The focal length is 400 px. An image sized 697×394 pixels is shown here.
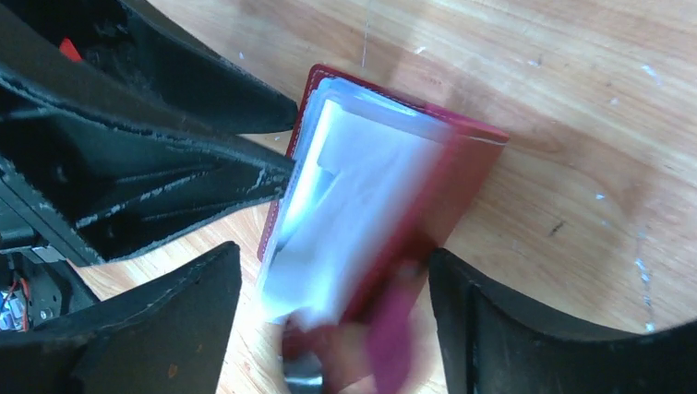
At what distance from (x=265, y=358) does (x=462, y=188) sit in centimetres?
15.8

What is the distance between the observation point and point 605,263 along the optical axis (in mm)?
132

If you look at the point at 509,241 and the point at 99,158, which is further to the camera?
the point at 509,241

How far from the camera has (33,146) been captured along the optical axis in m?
0.110

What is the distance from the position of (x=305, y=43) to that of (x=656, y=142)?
5.56 inches

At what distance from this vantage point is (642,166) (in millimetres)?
123

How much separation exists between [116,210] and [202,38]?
12.4 centimetres

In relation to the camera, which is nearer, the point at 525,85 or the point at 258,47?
the point at 525,85

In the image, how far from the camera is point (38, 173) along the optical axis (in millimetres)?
112

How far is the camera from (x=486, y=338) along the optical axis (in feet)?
0.268

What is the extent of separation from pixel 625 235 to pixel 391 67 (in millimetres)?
104

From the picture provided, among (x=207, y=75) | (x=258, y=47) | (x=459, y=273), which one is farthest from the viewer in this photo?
(x=258, y=47)

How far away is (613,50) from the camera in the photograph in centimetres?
12.3

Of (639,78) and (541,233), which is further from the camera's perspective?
(541,233)

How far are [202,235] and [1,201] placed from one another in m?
0.128

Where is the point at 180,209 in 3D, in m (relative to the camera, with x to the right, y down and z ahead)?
(-0.064, 0.005, 0.151)

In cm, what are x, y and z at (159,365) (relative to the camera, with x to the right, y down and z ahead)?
(-4.0, 3.6, 8.3)

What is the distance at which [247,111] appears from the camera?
17.5 centimetres

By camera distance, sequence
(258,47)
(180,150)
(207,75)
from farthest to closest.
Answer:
1. (258,47)
2. (207,75)
3. (180,150)

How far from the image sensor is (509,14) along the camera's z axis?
137 mm

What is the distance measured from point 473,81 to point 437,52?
19 millimetres

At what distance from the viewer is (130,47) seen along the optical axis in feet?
0.477

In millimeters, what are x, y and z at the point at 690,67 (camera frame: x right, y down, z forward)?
(99, -38, 114)
